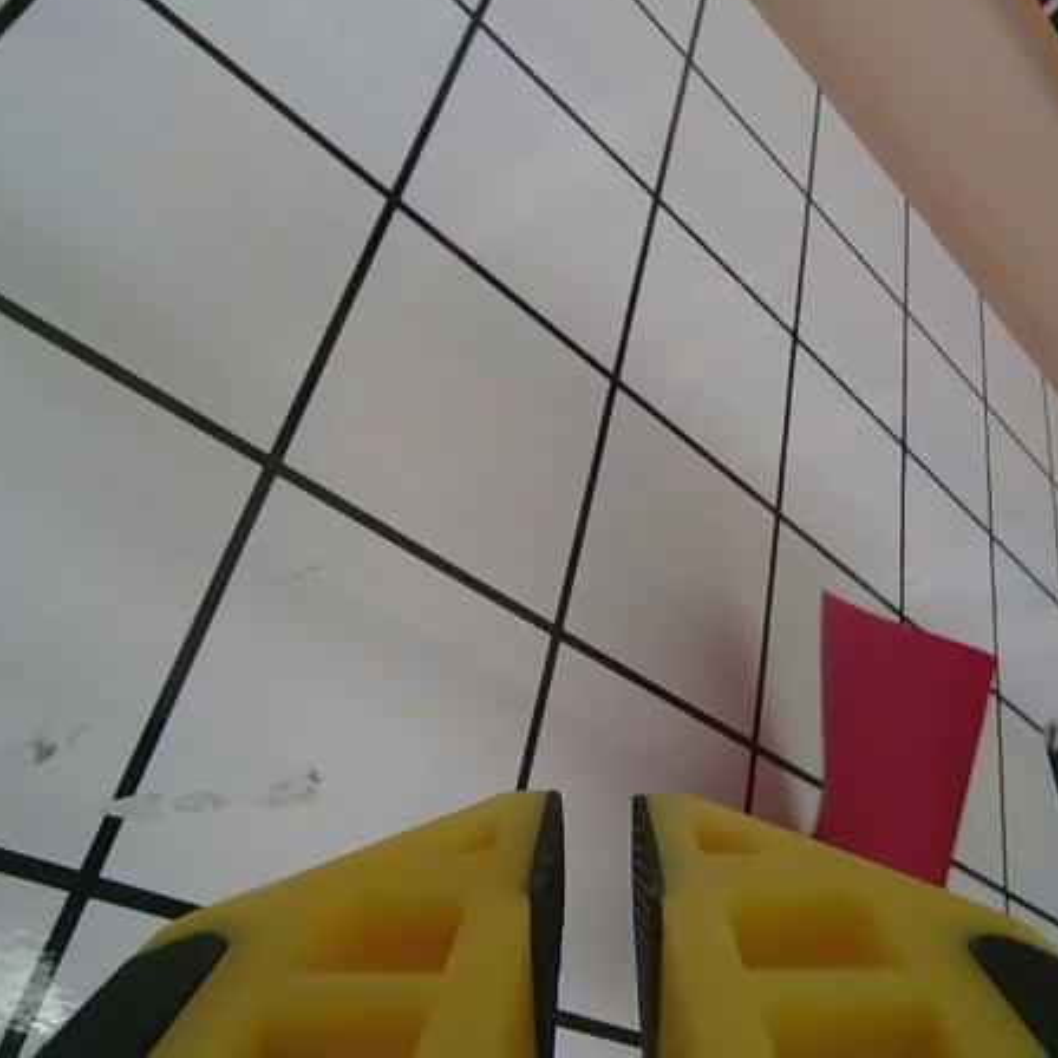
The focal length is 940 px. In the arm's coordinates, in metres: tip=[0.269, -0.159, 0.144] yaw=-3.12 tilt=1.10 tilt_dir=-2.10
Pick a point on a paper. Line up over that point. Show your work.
Paper: at (898, 740)
Where the gripper would land: (99, 863)
Error right in the image ≈ 0.192 m
Error up in the image ≈ 0.036 m
Image right, in the arm's axes = (cos(yaw), sin(yaw)) = (cos(-3.12), sin(-3.12)) = (-1.000, -0.022)
Image up, in the arm's axes = (-sin(yaw), cos(yaw)) = (0.022, -1.000)
Move = error right × image right + error up × image up = 0.192 × (-1.000, -0.022) + 0.036 × (0.022, -1.000) = (-0.191, -0.040) m
Goal = tip + move = (0.269, -0.159) + (-0.191, -0.040) = (0.078, -0.199) m
Distance to move = √((-0.191)² + (-0.040)²) = 0.195 m
Lined up already (within 0.02 m)? 0.195 ≥ 0.02, so no
